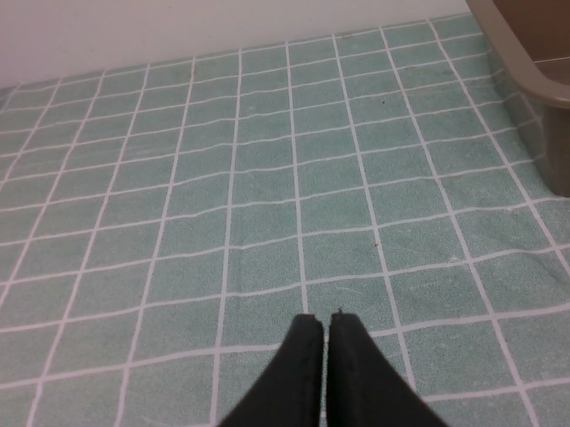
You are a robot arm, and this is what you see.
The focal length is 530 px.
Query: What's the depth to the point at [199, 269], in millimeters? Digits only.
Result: 328
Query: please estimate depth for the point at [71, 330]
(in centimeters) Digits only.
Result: 30.9
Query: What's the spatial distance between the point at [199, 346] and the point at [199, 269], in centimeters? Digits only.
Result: 5.6
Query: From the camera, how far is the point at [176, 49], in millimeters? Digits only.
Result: 559
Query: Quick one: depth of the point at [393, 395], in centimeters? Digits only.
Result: 8.1
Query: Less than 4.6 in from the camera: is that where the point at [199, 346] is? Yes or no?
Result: no
